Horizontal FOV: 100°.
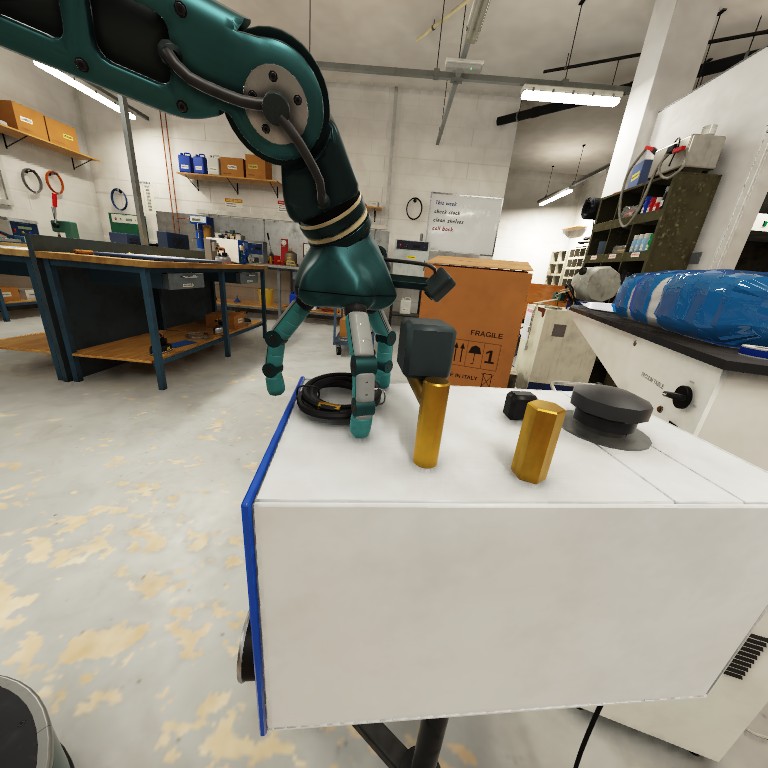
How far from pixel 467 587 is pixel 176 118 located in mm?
7372

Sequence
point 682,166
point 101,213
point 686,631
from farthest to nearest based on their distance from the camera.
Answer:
point 101,213 → point 682,166 → point 686,631

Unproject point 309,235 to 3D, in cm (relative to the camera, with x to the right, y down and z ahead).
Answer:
(-6.2, -12.4, 26.6)

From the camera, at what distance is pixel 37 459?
150.4 cm

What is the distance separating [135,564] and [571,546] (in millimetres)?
1340

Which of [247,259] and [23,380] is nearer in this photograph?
[23,380]

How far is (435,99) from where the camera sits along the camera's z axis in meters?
4.87

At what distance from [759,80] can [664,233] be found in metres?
0.99

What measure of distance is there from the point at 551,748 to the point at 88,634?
3.873 ft

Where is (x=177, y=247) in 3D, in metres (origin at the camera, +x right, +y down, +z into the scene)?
(-2.307, -1.525, 3.564)

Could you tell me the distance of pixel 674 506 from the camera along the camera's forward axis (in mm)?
232

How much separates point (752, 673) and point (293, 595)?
0.96m

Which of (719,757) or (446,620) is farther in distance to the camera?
(719,757)

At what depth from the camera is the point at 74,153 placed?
4.83 m

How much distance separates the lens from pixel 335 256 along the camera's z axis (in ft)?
0.87

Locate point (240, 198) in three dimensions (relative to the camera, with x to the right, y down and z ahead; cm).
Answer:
(-244.7, -316.3, 544.0)

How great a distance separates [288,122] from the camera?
0.627 ft

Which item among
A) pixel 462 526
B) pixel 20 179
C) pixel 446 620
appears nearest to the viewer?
pixel 462 526

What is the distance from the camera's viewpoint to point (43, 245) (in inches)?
82.90

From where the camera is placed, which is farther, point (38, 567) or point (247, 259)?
point (247, 259)

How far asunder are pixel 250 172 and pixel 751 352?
616.1 centimetres

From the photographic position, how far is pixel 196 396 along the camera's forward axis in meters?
2.31

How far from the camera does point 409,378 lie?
29.1 cm
